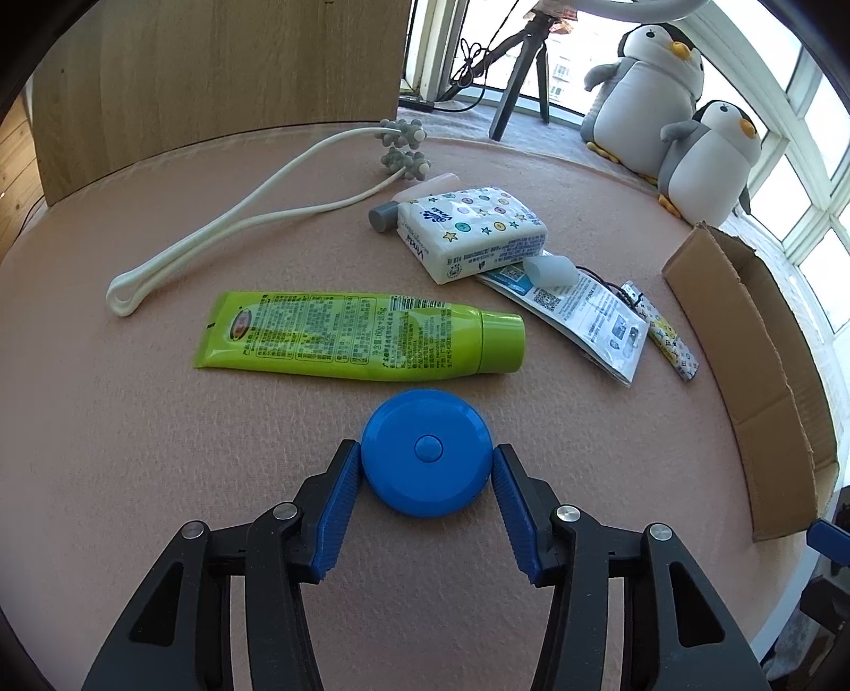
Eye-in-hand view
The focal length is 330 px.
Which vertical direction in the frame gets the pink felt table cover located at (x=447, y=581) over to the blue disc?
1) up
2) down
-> 1)
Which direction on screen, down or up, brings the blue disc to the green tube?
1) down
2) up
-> 2)
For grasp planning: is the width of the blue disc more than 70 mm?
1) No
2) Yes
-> 1)
